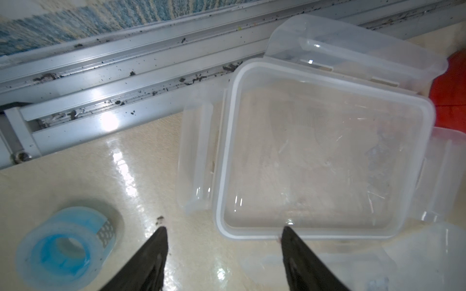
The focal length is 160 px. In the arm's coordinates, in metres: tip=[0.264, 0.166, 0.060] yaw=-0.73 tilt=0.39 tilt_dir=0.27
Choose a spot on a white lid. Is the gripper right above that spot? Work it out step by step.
White lid: at (328, 151)
Spot straight below the gripper: (214, 197)
Error right in the image ≈ 0.104 m
Error up in the image ≈ 0.034 m
Image right, in the arm's axes = (cos(yaw), sin(yaw)) = (cos(-0.73), sin(-0.73)) = (0.745, -0.667)
Image up, in the arm's axes = (-sin(yaw), cos(yaw)) = (0.667, 0.745)
Move = error right * image right + error up * image up = 0.104 * (0.745, -0.667) + 0.034 * (0.667, 0.745) = (0.100, -0.044) m
Goal = tip + move = (0.264, 0.166) + (0.100, -0.044) = (0.364, 0.122) m
Distance to move = sqrt(0.100^2 + (-0.044)^2) = 0.109 m
Lined up (within 0.02 m)? 0.109 >= 0.02, so no
